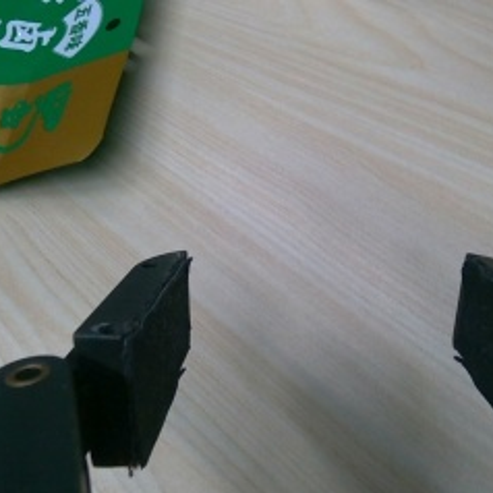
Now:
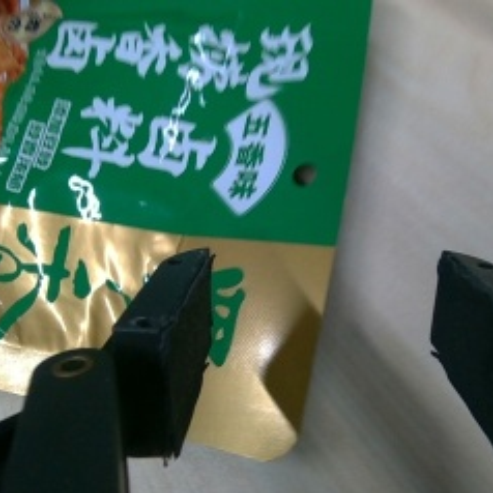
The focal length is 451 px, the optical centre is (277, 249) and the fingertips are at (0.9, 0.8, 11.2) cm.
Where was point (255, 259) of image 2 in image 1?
[80, 75]
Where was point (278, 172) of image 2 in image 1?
[96, 29]
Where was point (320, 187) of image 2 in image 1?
[122, 27]
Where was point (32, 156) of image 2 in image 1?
out of view
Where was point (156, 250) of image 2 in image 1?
[12, 94]
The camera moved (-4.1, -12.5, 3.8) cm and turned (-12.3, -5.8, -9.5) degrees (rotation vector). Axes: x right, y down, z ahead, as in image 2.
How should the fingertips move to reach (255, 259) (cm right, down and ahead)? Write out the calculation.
Same point in image 1: (80, 75)
Lens distortion: small
With the camera's turn undone = (80, 75) rotated by (12.3, 5.8, 9.5) degrees = (154, -69)
Parallax in y = -69 − 259 = -328 px
Pixels from centre = -69 − 249 = -318 px
Depth = (focal length × move down − pixels from centre × move ahead) ÷ parallax = (451 × (-12.5) − (-318) × 3.8) ÷ (-328) = (-5637.5 − (-1208.4)) ÷ (-328) = -4429.1 ÷ (-328) = 13.5 cm
Right of the camera = (x − centre x) × depth ÷ focal length = (255 − 277) × 13.5 ÷ 451 = -0.7 cm
Down from the camera = (y − centre y) × depth ÷ focal length = (259 − 249) × 13.5 ÷ 451 = 0.3 cm
Offset = (right, down, depth) − fingertips = (-0.7, 0.3, 13.5) − (0.9, 0.8, 11.2) = (-1.6, -0.5, 2.3) cm
Would the fingertips close on that exact spot? no
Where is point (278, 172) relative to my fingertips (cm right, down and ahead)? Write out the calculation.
Same point in image 1: (96, 29)
Lens distortion: small
With the camera's turn undone = (96, 29) rotated by (12.3, 5.8, 9.5) degrees = (176, -124)
Parallax in y = -124 − 172 = -296 px
Pixels from centre = -124 − 249 = -373 px
Depth = (focal length × move down − pixels from centre × move ahead) ÷ parallax = (451 × (-12.5) − (-373) × 3.8) ÷ (-296) = (-5637.5 − (-1417.4)) ÷ (-296) = -4220.1 ÷ (-296) = 14.3 cm
Right of the camera = (x − centre x) × depth ÷ focal length = (278 − 277) × 14.3 ÷ 451 = 0.0 cm
Down from the camera = (y − centre y) × depth ÷ focal length = (172 − 249) × 14.3 ÷ 451 = -2.4 cm
Offset = (right, down, depth) − fingertips = (0.0, -2.4, 14.3) − (0.9, 0.8, 11.2) = (-0.9, -3.2, 3.1) cm
Would the fingertips close on that exact spot? no
